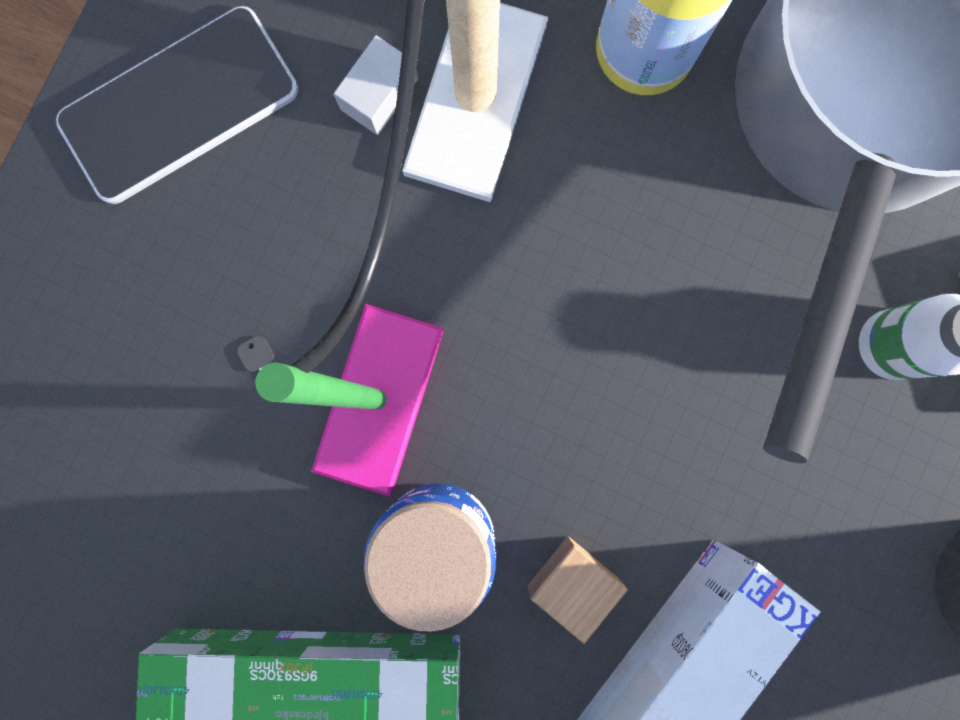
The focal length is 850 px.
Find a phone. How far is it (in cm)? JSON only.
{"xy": [176, 105], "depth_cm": 54.5}
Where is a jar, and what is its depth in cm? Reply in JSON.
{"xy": [431, 557], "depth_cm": 43.0}
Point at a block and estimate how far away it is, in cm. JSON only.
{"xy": [372, 86], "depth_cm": 52.4}
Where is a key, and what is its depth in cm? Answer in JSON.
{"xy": [255, 354], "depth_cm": 53.9}
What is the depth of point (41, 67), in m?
1.51
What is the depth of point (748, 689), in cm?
44.1
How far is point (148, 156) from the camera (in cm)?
54.3
